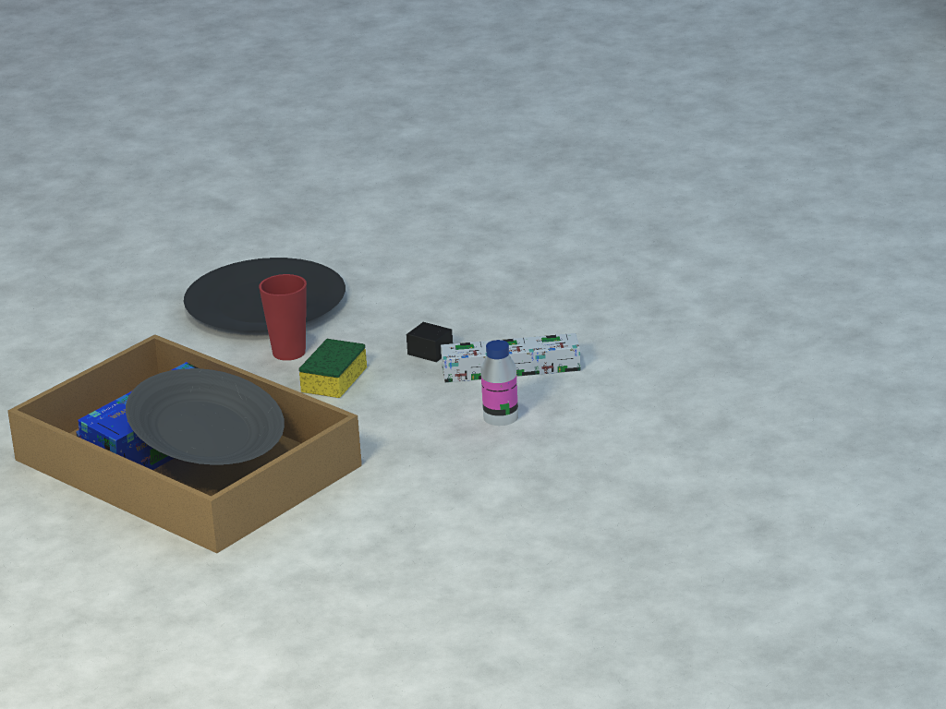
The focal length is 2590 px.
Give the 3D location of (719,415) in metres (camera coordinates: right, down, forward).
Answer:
(0.324, 0.081, 3.412)

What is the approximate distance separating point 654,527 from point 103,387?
0.795 meters

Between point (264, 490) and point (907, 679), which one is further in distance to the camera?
point (264, 490)

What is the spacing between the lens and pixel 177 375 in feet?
11.041

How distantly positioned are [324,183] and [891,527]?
1.322 m

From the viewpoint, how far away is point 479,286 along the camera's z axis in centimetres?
378.0

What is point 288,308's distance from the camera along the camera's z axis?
3562 millimetres

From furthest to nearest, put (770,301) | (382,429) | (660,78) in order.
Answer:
(660,78)
(770,301)
(382,429)

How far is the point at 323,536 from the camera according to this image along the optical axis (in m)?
3.196

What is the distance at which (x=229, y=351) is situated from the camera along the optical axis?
364.0 centimetres

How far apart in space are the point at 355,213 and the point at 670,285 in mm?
554

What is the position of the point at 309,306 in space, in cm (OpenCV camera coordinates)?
(-23.6, -6.9, 373.9)

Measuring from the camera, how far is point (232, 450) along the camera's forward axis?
10.780 feet

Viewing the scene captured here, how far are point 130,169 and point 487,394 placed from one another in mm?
1058

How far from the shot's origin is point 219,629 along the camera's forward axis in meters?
3.028

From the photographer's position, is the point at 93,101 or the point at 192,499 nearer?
the point at 192,499

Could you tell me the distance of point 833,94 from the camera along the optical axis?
4.346m

